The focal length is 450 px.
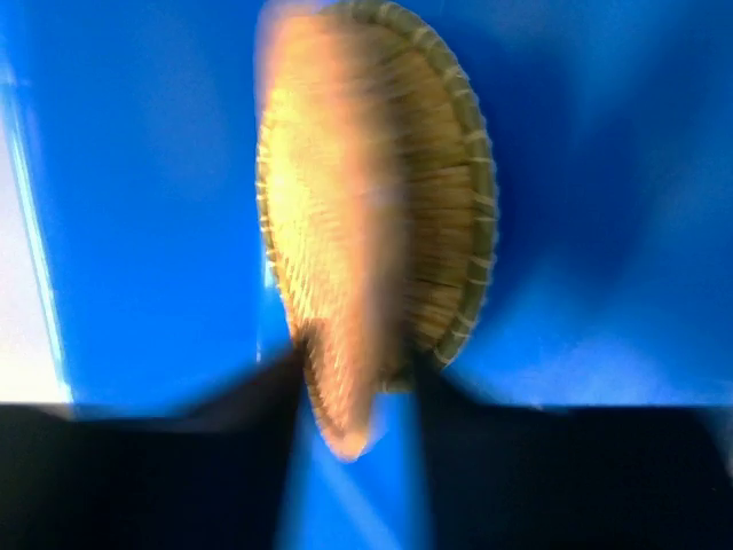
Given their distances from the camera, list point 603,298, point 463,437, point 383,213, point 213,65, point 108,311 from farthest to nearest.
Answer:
point 108,311 > point 213,65 > point 383,213 > point 603,298 > point 463,437

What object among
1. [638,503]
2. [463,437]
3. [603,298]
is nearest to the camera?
[638,503]

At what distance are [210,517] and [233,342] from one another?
281 mm

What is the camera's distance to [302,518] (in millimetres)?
277

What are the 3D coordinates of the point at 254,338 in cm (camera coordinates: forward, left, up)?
(36.0, 9.8, -5.3)

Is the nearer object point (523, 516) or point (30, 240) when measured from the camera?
point (523, 516)

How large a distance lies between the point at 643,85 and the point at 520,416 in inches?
4.06

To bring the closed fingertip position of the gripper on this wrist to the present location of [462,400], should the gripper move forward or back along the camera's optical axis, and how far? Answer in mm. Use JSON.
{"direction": "back", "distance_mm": 52}

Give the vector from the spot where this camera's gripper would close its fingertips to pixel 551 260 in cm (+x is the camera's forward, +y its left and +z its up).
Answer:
(0.6, -6.6, 2.3)

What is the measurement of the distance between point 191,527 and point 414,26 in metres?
0.16

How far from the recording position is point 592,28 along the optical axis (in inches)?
5.15

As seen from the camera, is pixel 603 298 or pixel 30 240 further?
pixel 30 240

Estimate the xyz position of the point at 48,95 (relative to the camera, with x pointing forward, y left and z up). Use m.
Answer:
(0.219, 0.162, 0.087)

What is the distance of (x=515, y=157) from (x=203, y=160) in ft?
0.64

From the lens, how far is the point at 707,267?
0.12 metres

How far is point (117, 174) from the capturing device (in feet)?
0.83

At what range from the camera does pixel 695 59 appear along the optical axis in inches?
4.44

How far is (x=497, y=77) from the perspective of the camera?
0.16 metres

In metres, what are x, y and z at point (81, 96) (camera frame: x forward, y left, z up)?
(0.226, 0.150, 0.089)

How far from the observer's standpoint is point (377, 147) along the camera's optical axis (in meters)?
0.16

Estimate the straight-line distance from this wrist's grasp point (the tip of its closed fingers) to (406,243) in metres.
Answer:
0.04

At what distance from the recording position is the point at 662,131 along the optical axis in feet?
0.40

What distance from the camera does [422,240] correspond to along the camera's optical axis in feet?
0.55

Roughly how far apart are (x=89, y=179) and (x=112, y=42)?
0.07m

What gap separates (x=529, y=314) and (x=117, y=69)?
0.764 ft

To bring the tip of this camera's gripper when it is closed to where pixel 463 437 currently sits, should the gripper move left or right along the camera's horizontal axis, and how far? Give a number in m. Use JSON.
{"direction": "right", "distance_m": 0.023}

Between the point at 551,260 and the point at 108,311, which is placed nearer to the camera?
the point at 551,260
